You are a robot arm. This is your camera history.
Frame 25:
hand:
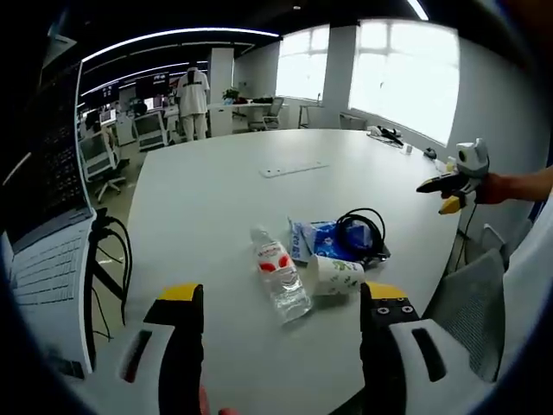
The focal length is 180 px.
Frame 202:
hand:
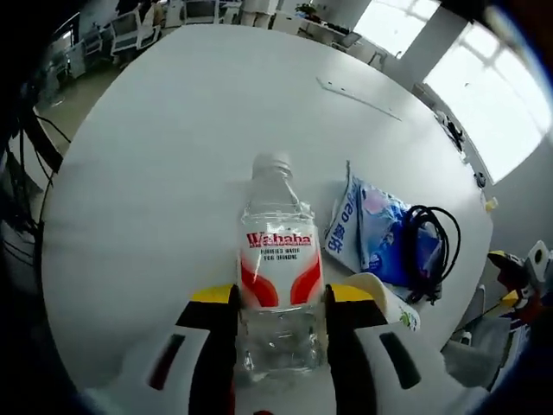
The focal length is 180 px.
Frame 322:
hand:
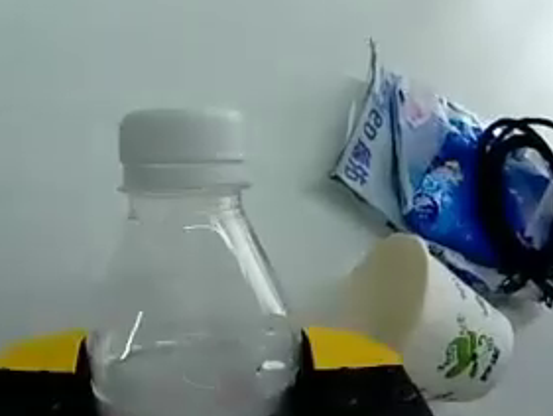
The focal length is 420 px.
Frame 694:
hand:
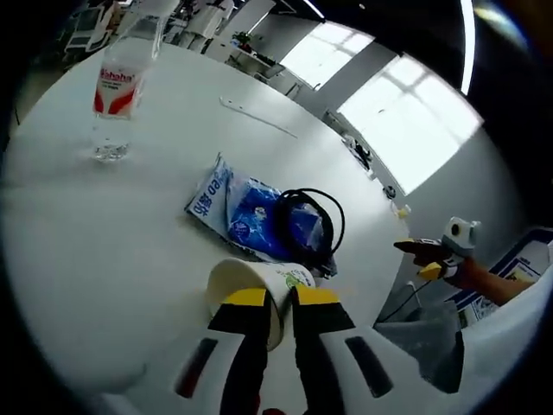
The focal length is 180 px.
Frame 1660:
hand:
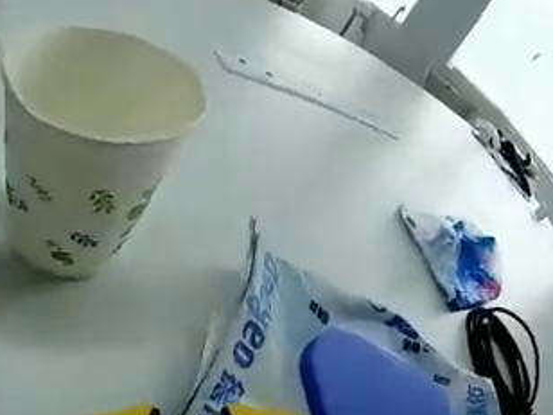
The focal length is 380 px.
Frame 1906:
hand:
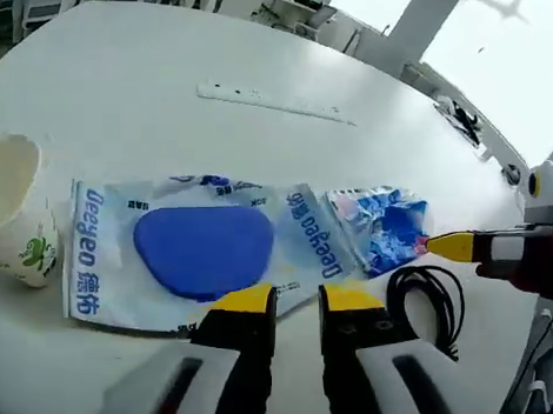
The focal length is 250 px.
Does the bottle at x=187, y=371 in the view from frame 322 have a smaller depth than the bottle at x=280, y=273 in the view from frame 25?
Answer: yes
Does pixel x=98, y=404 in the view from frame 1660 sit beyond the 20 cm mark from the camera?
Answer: no
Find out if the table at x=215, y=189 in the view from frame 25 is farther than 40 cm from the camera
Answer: yes
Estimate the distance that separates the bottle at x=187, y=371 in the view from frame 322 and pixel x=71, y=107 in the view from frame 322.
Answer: 17.0 cm
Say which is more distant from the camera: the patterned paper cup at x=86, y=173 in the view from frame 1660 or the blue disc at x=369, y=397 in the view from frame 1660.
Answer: the blue disc
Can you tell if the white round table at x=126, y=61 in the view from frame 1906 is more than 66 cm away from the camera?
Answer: no
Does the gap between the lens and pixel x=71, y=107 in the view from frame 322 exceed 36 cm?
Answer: no
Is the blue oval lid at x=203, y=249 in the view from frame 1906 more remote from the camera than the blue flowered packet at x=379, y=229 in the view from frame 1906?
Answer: no
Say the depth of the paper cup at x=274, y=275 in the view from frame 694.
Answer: 11.5 cm
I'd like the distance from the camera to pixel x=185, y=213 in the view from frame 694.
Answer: 17.3 cm
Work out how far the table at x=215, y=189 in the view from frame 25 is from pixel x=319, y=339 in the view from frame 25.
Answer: 45.7 cm
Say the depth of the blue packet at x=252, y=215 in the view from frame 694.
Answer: 20.9 cm
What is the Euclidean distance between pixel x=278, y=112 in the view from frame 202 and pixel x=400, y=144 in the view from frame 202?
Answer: 28.7 cm
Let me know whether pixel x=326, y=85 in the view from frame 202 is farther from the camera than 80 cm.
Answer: no
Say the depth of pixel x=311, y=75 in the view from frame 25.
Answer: 306.4 cm
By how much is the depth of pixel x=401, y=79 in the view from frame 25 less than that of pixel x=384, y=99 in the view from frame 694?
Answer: 43.3 cm
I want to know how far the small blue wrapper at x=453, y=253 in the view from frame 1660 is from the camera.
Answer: 29.9 cm
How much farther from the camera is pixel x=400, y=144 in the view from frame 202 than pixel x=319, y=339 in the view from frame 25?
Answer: 12.0 cm
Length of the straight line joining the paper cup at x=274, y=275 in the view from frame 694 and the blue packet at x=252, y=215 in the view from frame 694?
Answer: 10.5 cm
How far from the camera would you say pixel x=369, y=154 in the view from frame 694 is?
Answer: 161.7 cm
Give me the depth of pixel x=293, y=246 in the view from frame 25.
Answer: 33.5 cm
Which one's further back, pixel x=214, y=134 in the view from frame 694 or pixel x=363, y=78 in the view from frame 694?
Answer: pixel x=363, y=78 in the view from frame 694
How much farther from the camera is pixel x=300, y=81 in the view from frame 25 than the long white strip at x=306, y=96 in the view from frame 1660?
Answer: 295.3 cm
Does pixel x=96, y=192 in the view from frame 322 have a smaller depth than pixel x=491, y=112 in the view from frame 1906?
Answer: yes
